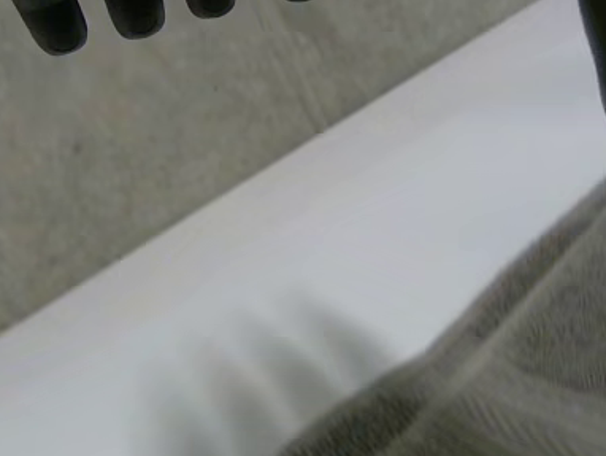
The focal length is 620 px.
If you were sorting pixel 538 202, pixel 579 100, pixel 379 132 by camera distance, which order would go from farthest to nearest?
1. pixel 379 132
2. pixel 579 100
3. pixel 538 202

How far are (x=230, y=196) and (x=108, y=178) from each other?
10.6 cm

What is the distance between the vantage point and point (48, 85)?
1.673ft

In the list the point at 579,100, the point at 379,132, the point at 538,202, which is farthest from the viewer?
the point at 379,132

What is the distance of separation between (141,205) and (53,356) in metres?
0.175

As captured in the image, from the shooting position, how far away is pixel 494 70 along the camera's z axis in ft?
1.712

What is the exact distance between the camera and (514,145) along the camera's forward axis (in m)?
0.368

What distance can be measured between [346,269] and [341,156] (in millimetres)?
196

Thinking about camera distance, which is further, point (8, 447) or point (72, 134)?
point (72, 134)

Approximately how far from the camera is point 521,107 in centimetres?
41.5

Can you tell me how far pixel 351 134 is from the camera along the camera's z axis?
553 millimetres

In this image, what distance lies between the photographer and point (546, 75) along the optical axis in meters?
0.450

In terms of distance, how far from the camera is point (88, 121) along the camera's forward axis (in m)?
0.527

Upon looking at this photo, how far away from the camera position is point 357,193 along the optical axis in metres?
0.417

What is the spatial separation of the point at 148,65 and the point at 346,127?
0.611 ft

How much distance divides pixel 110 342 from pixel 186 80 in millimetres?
259

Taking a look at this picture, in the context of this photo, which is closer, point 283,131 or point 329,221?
point 329,221

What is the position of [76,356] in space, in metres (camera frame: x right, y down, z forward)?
(-0.142, 0.081, 0.397)

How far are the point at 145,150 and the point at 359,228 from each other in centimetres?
26.0

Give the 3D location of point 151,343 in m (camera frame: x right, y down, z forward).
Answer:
(-0.086, 0.066, 0.359)

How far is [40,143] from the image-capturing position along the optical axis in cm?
51.5

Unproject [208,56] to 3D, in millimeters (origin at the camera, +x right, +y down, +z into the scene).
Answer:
(-84, -154, 557)

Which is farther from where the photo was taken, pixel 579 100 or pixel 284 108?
pixel 284 108
